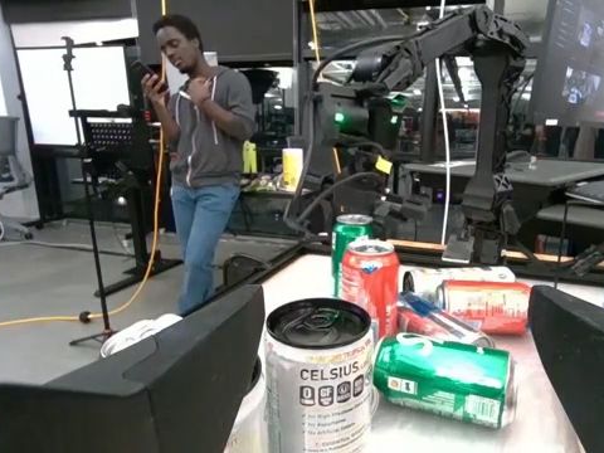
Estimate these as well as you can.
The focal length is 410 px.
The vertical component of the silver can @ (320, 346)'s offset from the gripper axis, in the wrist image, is 2.7 inches down.
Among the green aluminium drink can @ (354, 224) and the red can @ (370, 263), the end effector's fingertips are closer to the red can.
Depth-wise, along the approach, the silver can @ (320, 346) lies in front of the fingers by 2.9 inches.
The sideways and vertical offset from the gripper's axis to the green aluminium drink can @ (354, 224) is 0.5 inches left and 4.5 inches down.
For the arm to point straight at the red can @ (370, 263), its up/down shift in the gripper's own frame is 4.8 inches down.
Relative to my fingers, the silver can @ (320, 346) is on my left.
